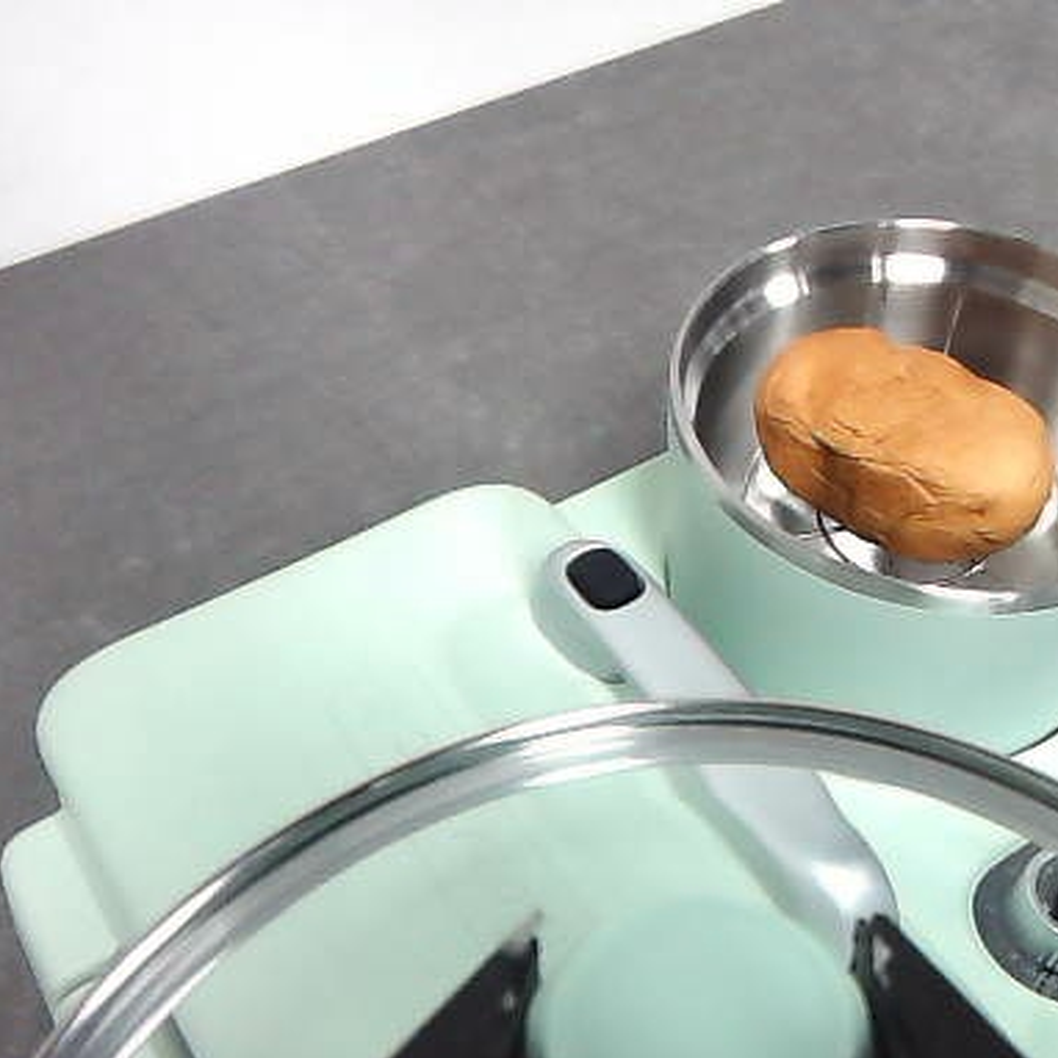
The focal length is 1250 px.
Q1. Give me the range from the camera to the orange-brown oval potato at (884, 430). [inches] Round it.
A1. It's 14 inches away.

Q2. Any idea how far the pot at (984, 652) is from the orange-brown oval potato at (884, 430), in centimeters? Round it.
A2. roughly 7 centimeters

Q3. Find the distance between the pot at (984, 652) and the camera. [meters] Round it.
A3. Somewhere near 0.34 meters.

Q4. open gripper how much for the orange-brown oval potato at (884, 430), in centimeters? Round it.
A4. It's about 6 centimeters across.

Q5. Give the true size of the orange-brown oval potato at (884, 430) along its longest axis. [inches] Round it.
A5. Roughly 4 inches.

